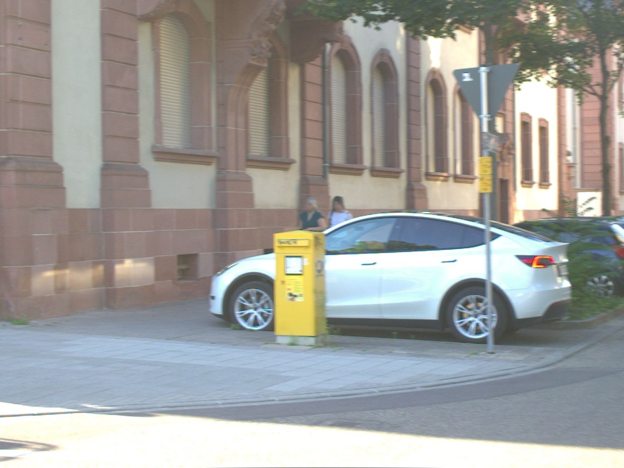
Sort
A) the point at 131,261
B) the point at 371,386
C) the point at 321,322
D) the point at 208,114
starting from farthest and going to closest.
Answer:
the point at 208,114
the point at 131,261
the point at 321,322
the point at 371,386

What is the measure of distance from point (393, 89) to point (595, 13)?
5.13 meters

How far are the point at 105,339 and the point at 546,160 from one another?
110ft

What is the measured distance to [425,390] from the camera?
12.0m

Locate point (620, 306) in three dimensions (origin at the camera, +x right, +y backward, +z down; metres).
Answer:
(4.72, -20.43, 1.10)

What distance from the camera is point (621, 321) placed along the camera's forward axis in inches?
767

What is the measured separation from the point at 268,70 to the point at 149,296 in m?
5.45

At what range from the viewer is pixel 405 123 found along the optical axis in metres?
32.4

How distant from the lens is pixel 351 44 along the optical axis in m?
29.0

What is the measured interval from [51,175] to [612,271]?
8.43m

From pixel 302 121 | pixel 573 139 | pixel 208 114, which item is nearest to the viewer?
pixel 208 114

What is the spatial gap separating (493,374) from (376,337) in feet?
11.3

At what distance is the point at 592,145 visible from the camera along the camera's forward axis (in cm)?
6178

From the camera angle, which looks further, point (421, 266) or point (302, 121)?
point (302, 121)

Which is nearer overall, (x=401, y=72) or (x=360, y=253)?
(x=360, y=253)

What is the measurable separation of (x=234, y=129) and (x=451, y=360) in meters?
10.0

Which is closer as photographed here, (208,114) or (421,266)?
(421,266)

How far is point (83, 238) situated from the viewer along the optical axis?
18.8 meters

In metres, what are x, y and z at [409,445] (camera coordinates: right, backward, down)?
(0.65, -8.85, 1.39)

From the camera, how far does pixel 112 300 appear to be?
19530 mm

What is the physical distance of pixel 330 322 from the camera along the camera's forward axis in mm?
15557

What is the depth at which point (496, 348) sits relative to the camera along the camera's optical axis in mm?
15517

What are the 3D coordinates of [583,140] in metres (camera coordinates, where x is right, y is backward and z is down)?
(12.59, -61.95, -4.30)
